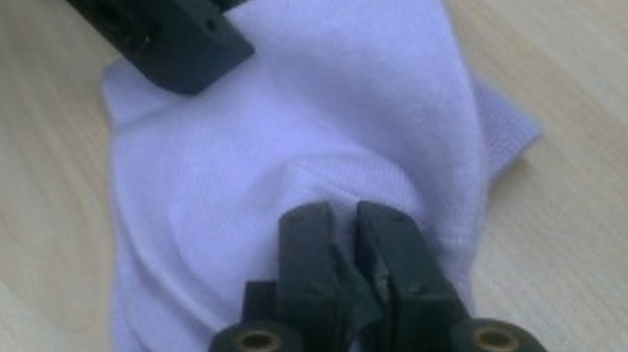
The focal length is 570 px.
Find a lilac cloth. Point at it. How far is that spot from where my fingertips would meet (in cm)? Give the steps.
Where the fingertips would meet: at (332, 254), depth ~ 11.2 cm
Lilac cloth: at (353, 118), depth ~ 10.0 cm
Forward = object depth - fingertip depth = 10.0 - 11.2 = -1.2 cm
Right of the fingertips ~ 0.3 cm
Down from the fingertips ~ -2.5 cm
Total distance = sqrt(forward**2 + right**2 + down**2) = sqrt((-1.2)**2 + 0.3**2 + (-2.5)**2) = 2.8 cm
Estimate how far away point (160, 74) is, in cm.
11.5
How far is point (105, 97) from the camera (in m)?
0.148
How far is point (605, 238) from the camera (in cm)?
12.2
